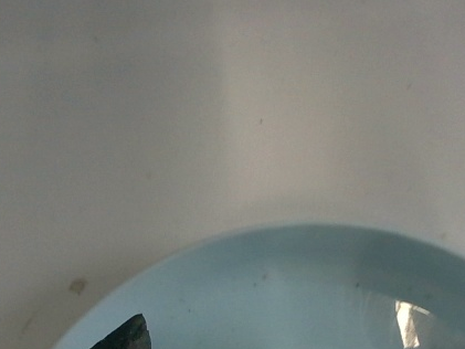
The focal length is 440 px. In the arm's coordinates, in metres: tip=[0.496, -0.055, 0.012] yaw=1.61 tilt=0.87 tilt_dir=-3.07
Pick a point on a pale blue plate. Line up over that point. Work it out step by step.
Pale blue plate: pixel (294, 342)
Where the gripper would land: (323, 345)
Gap right in the image ≈ -0.009 m
Gap up in the image ≈ 0.000 m
Image right, in the arm's axes = (cos(yaw), sin(yaw)) = (cos(1.61), sin(1.61)) = (-0.039, 0.999)
Image up, in the arm's axes = (-sin(yaw), cos(yaw)) = (-0.999, -0.039)
Move = gap right × image right + gap up × image up = -0.009 × (-0.039, 0.999) + 0.000 × (-0.999, -0.039) = (0.000, -0.009) m
Goal = tip + move = (0.496, -0.055) + (0.000, -0.009) = (0.496, -0.064) m
Length of the move = √(0.000² + (-0.009)²) = 0.009 m
Lined up already (within 0.02 m)? 0.009 < 0.02, so yes
